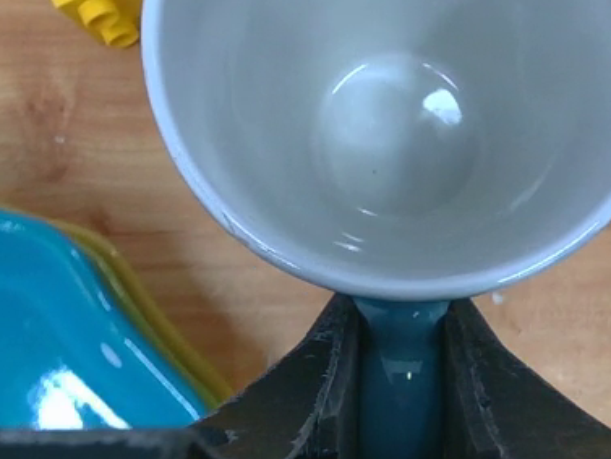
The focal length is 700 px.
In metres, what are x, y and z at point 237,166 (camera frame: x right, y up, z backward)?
(-0.010, 0.010, -0.114)

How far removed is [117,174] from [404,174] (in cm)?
9.2

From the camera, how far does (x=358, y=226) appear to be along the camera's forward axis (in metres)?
0.153

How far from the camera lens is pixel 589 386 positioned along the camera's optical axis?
197 millimetres

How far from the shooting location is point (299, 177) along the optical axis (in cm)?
14.6

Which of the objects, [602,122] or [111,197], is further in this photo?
[111,197]

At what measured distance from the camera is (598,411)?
19.7 centimetres

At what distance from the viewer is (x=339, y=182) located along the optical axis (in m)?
0.158

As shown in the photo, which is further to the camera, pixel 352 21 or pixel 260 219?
pixel 352 21

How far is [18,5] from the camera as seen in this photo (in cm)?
21.5

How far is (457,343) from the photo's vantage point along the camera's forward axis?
0.106 meters

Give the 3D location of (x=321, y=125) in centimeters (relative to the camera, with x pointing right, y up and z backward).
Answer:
(0.4, 2.3, -15.4)

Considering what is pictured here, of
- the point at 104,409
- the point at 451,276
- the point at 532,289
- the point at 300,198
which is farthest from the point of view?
the point at 532,289

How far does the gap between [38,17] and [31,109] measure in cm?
2.7

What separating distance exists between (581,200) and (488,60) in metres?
0.051

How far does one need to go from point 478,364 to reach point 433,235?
51 mm

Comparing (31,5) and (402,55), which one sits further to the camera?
(31,5)

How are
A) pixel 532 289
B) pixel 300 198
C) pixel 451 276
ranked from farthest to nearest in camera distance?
pixel 532 289
pixel 300 198
pixel 451 276

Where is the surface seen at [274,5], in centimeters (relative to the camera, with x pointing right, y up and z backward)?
(-0.5, 4.1, -12.8)

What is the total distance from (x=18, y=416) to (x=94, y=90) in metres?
0.093

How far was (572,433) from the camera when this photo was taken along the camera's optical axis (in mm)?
73

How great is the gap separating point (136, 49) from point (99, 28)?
1.8 centimetres

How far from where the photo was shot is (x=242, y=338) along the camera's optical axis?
0.205 m
